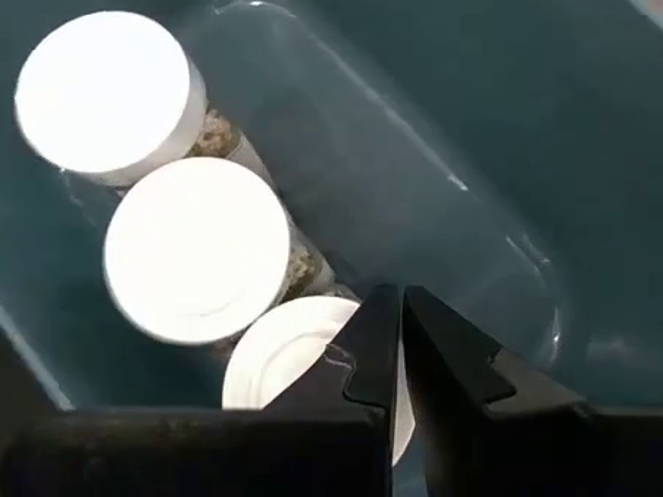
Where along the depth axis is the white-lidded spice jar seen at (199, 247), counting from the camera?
Around 114 millimetres
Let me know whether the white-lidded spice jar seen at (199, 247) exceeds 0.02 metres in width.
Yes
